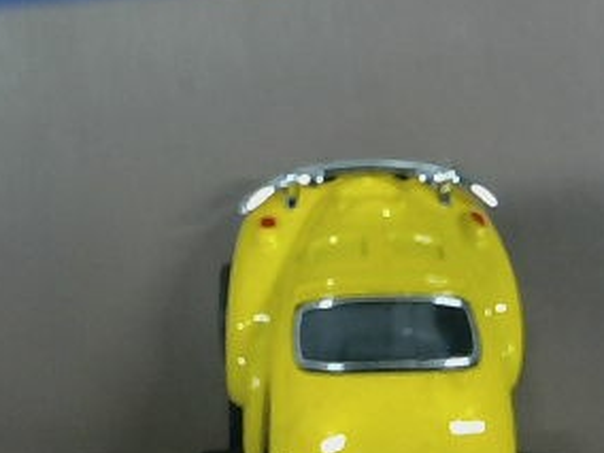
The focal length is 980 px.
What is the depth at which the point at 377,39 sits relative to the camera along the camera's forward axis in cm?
16.3

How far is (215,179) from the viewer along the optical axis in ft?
0.545

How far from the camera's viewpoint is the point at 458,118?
6.47 inches

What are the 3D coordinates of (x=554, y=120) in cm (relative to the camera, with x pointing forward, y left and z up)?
(16.4, -4.2, 1.8)

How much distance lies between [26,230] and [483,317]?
0.078 metres

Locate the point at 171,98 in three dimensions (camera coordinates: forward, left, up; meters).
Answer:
(0.164, 0.022, 0.022)

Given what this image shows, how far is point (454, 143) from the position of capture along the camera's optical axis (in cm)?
16.5

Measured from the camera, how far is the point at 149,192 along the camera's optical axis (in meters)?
0.167

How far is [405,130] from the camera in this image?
16.5 centimetres

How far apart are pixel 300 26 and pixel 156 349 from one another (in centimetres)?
6.0

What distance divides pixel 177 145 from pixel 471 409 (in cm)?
6.5

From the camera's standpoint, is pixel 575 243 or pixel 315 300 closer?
pixel 315 300

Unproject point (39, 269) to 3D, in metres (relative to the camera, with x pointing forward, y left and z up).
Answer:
(0.169, 0.045, -0.007)

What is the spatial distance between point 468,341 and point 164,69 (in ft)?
0.220

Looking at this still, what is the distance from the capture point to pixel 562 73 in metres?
0.163

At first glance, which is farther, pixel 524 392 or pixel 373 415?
pixel 524 392

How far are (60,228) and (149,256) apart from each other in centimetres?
1.6

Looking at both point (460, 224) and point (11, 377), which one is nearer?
point (460, 224)

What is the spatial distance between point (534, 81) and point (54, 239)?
0.085 m

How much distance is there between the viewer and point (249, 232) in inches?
5.99

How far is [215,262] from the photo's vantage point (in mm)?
169
